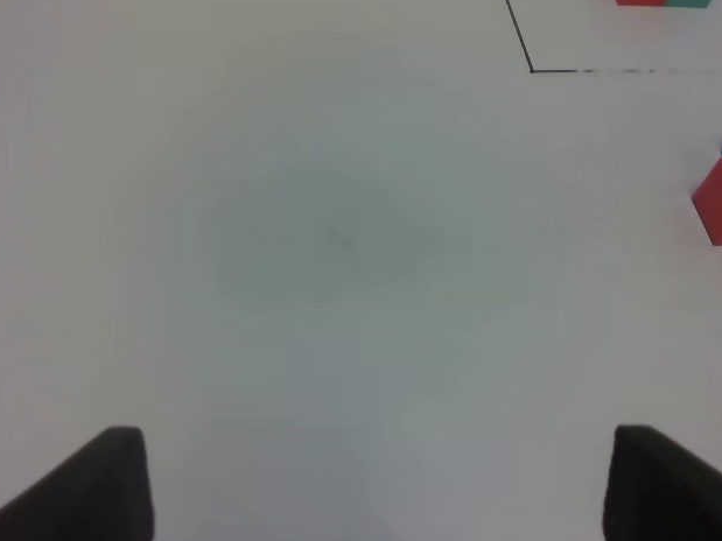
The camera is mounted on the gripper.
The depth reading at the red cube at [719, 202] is 17.2 in.
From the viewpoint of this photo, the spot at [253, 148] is 18.3 in away.
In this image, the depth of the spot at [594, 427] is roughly 14.6 in.
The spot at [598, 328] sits 15.9 in from the camera.
